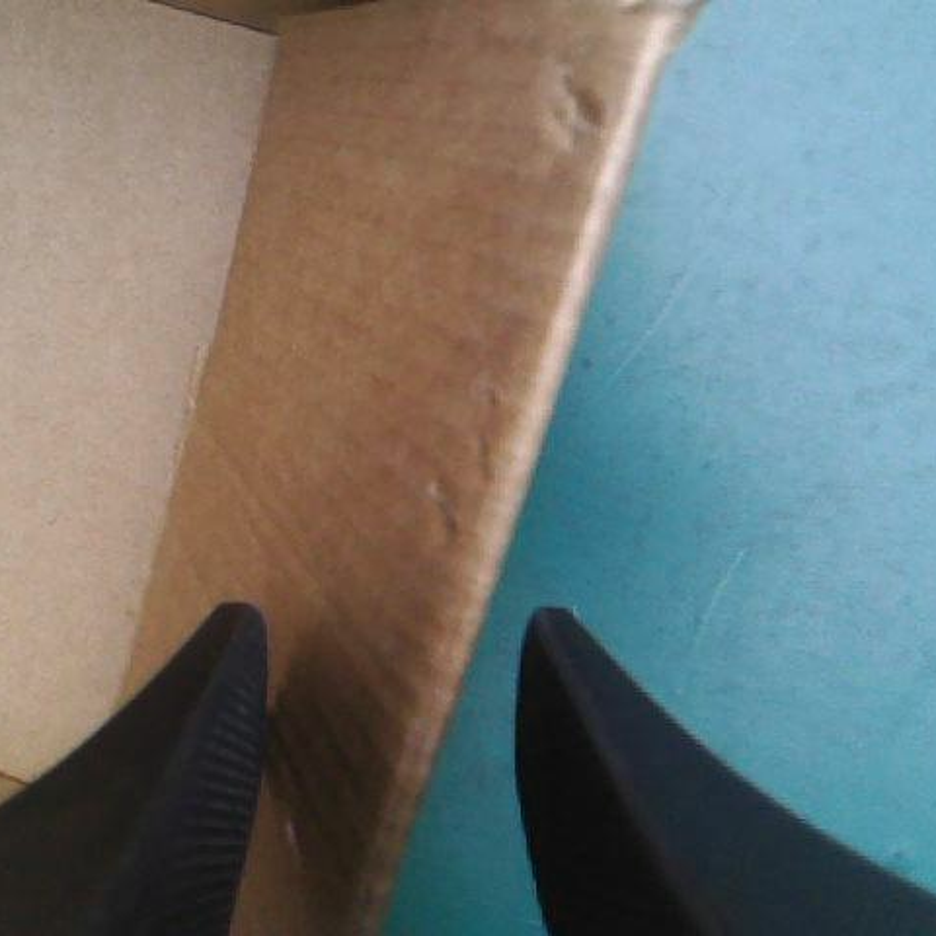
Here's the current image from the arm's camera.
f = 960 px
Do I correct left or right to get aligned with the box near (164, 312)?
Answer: Left
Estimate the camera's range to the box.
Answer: 204 mm
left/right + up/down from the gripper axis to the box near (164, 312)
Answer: 48 mm left; 23 mm up
